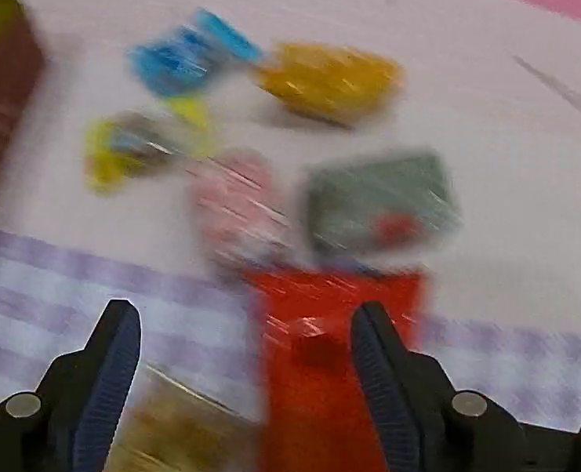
Of the two, the red packet at pixel column 326, row 408 and the surface at column 201, row 154, the farther is the surface at column 201, row 154.
The actual distance between the surface at column 373, row 26 and the red packet at pixel column 326, row 408 is close to 8.4 inches.
The camera depth at the surface at column 136, row 157 is 8.0 inches.
The range from the camera to the surface at column 373, row 26 is 10.4 inches.
Measured from the camera, the farther of the surface at column 372, row 29 and the surface at column 314, row 449 is the surface at column 372, row 29.
The actual distance between the surface at column 497, row 356 and the surface at column 302, row 355 is close to 3.6 inches.
